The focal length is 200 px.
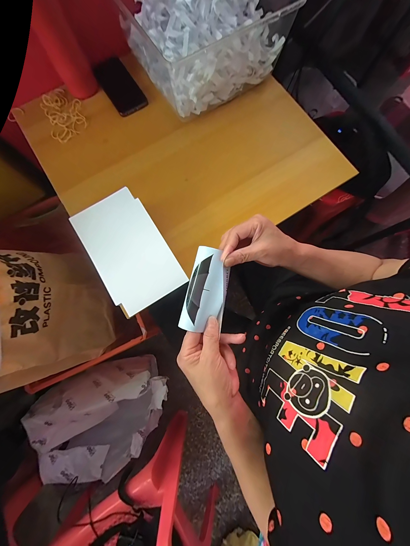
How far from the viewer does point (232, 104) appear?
0.489 metres

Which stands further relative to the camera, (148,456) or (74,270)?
(148,456)

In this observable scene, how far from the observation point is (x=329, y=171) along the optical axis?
0.470 meters

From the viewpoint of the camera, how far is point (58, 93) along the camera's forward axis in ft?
1.648

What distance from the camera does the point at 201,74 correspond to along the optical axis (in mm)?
416

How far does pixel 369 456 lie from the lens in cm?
15.4

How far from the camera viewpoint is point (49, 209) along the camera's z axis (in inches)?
30.20

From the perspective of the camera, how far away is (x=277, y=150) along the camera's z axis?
1.587ft

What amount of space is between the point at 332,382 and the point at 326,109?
130.3 centimetres

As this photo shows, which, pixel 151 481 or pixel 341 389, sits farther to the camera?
pixel 151 481

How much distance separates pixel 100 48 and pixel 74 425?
112.5cm

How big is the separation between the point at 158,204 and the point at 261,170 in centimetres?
25.6

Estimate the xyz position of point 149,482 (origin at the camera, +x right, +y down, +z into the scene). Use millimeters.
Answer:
(-154, 582, 566)

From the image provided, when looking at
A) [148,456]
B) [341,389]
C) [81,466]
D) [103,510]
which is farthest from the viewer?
[148,456]

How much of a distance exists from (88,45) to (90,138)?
0.221 meters

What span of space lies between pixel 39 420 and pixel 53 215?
0.714 meters

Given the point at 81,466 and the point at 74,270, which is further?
the point at 81,466

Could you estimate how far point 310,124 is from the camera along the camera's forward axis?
47.9 cm

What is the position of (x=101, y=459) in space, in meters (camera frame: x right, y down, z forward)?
(-0.378, 0.682, 0.744)

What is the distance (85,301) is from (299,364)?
0.559 m

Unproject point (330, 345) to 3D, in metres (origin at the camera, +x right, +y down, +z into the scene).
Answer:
(0.146, 0.085, 0.237)

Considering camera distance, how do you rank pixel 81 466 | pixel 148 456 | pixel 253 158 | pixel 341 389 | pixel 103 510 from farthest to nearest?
pixel 148 456 → pixel 81 466 → pixel 103 510 → pixel 253 158 → pixel 341 389

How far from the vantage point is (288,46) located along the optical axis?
2.388ft
